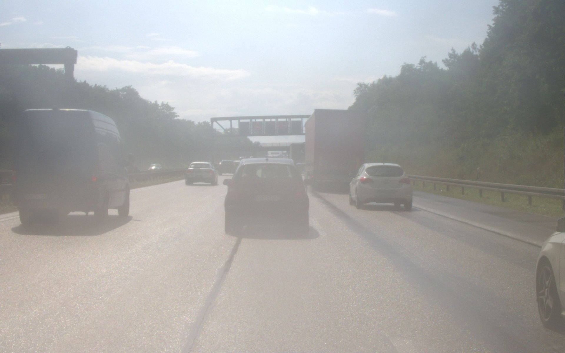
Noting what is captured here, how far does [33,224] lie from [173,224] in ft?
11.5

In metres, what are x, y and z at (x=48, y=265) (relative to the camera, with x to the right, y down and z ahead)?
(-3.38, 1.33, 14.66)

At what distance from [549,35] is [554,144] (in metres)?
5.86

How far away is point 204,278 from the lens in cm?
1291

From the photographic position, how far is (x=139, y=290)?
1166cm

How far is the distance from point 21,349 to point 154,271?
5712 millimetres

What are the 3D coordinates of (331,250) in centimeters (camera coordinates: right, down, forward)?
(87, 132, 1729)

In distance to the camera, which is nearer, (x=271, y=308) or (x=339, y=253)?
(x=271, y=308)

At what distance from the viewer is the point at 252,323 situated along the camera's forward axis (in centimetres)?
951

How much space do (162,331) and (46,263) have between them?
6.14 meters

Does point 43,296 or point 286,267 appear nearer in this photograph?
point 43,296

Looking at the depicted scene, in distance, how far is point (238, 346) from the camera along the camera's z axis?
8.26 meters

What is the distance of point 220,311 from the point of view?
10139 millimetres

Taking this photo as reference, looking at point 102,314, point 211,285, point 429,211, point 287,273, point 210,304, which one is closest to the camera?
point 102,314

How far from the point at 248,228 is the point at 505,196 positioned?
23.3 meters

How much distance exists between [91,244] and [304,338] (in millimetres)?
9767

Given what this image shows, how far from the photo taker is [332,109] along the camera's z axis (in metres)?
50.2

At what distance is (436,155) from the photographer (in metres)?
80.0

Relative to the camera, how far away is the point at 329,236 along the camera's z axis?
20208mm

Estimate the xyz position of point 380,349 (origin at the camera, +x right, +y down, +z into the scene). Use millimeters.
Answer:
(812, 1428, 8194)

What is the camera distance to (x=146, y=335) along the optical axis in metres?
8.91

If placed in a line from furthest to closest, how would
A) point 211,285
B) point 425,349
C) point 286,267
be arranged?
1. point 286,267
2. point 211,285
3. point 425,349
